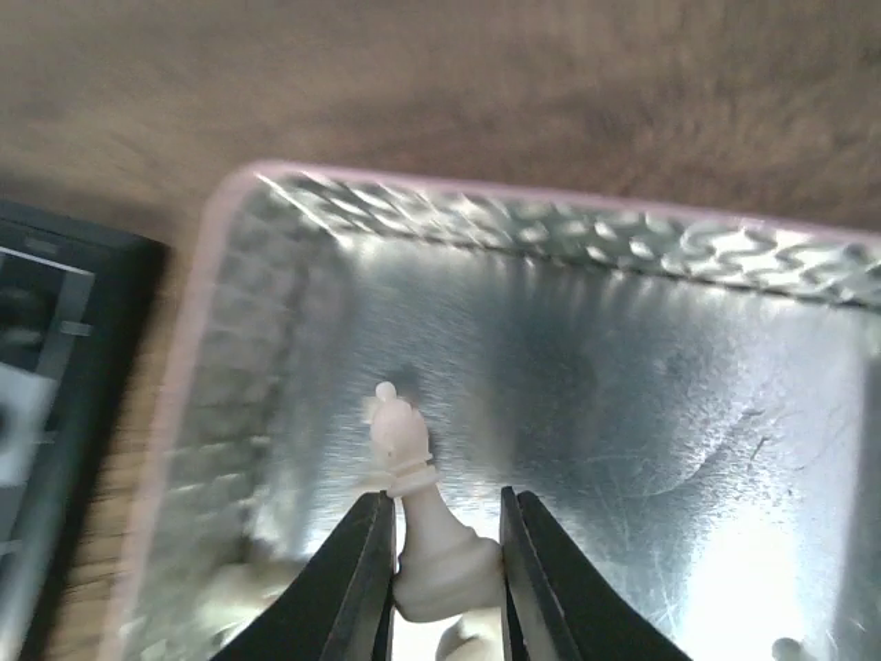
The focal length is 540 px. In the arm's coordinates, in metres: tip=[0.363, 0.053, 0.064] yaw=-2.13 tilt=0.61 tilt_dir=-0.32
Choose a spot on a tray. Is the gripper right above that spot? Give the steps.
Tray: at (655, 368)
Going straight down, the gripper lands at: (446, 524)
Gap right in the image ≈ 0.046 m
Gap up in the image ≈ 0.031 m
Image right, in the arm's axes = (cos(yaw), sin(yaw)) = (cos(-2.13), sin(-2.13)) = (-0.531, -0.848)
Image up, in the arm's axes = (-sin(yaw), cos(yaw)) = (0.848, -0.531)
Move = gap right · image right + gap up · image up = 0.046 · (-0.531, -0.848) + 0.031 · (0.848, -0.531) = (0.002, -0.055) m
Target = tip + move = (0.363, 0.053) + (0.002, -0.055) = (0.365, -0.002) m
Distance to move = √(0.002² + (-0.055)²) = 0.055 m
Lined up (within 0.02 m)? 0.055 ≥ 0.02, so no
